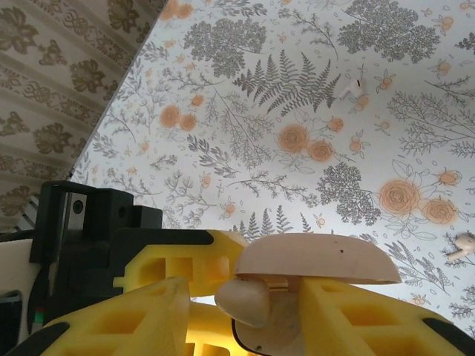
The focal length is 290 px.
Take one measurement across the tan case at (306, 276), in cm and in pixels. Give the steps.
Real span ≈ 5.2 cm
Edges: (233, 331), (357, 239)
Apparent span = √((357 - 233)² + (331 - 239)²) = 154 px
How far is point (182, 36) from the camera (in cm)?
51.4
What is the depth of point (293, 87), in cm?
40.9
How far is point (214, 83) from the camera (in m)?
0.464
